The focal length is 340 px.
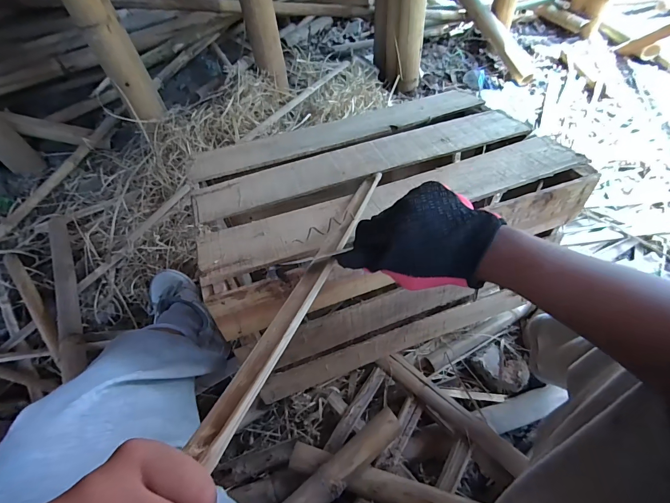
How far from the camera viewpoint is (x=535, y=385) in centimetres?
68.5

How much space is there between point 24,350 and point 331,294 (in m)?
0.793

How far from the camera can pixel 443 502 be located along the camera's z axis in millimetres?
529

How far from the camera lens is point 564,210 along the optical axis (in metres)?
0.537

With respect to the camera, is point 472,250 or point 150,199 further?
point 150,199

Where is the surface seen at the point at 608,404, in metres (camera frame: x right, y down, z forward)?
(0.259, 0.145, 0.319)

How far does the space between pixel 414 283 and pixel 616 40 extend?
6.619 ft

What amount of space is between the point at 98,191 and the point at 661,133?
6.406 feet

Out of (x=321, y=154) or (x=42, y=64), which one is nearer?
(x=321, y=154)

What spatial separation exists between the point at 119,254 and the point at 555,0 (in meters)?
2.133

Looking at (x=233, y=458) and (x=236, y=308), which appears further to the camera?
(x=233, y=458)

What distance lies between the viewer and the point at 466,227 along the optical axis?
30.1 centimetres

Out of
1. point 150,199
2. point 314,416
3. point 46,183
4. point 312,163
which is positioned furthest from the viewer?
point 46,183

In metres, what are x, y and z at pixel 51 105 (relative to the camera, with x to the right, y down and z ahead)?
(-1.177, -0.607, 1.429)

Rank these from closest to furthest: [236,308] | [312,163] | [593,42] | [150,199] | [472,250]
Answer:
[472,250] < [236,308] < [312,163] < [150,199] < [593,42]

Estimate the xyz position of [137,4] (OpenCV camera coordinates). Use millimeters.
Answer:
(-608, -761, 1059)

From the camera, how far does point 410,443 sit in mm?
627

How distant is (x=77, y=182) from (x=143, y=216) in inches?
14.63

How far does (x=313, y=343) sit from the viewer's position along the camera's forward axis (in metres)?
0.565

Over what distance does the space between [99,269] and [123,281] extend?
6.8 cm

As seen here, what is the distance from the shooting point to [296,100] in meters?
1.161

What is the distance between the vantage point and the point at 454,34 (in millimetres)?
1708

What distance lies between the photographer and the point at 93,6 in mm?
851
